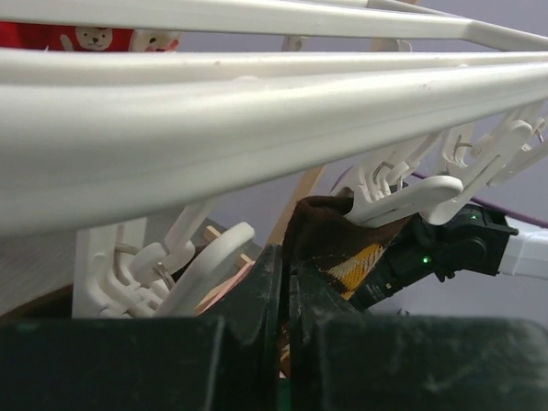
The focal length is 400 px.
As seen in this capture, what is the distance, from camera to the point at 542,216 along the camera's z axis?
70.9cm

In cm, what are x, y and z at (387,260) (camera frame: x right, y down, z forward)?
(13.8, 6.7, 47.8)

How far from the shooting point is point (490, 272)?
433mm

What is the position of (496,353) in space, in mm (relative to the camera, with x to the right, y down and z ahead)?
(18, 12, 32)

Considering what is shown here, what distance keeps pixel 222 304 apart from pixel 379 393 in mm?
61

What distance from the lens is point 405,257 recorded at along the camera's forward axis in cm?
46.9

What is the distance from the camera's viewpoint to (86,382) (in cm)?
3.2

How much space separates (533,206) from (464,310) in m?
0.266

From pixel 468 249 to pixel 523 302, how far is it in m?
0.496

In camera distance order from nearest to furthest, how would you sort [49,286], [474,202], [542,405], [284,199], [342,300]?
1. [542,405]
2. [342,300]
3. [474,202]
4. [49,286]
5. [284,199]

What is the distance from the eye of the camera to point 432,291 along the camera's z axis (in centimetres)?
83.7

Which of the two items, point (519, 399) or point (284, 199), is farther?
point (284, 199)

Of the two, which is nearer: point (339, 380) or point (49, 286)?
point (339, 380)

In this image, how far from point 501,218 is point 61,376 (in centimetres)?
49.9

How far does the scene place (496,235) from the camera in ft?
1.372

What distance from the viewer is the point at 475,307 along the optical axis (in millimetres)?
823

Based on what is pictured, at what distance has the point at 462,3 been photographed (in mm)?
619

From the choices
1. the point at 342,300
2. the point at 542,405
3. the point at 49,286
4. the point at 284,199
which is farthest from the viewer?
the point at 284,199

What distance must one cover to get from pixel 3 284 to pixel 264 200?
1.526ft

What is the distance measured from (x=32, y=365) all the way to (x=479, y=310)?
0.937 m

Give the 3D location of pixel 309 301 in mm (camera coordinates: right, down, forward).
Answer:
(8, 21, 89)

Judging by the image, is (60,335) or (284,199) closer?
(60,335)

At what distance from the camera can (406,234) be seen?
470 millimetres
